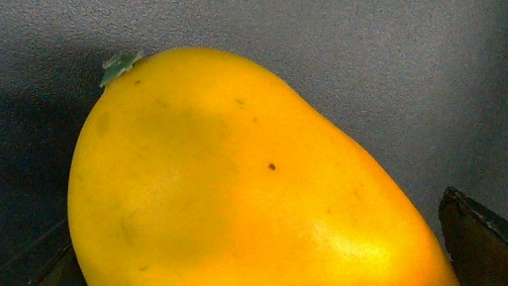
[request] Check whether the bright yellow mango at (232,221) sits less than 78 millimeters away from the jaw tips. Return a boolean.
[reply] true
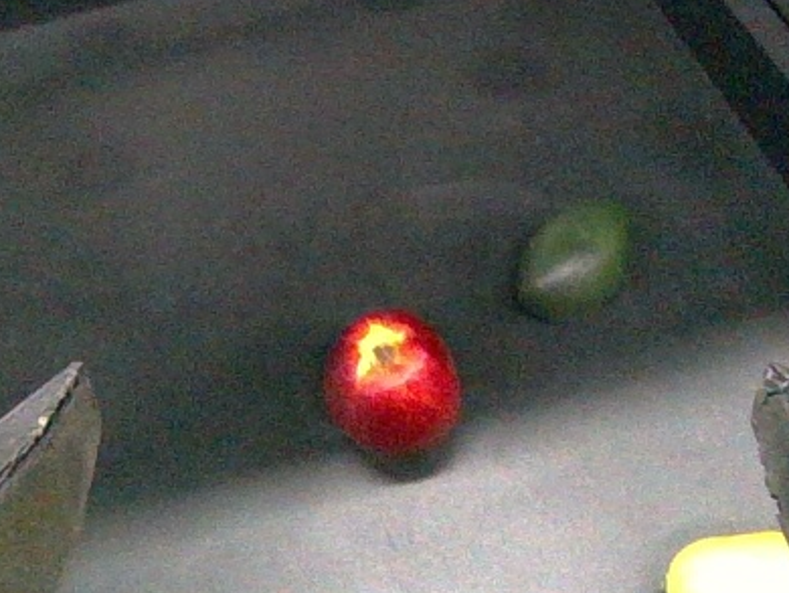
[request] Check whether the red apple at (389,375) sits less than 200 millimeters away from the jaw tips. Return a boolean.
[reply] false
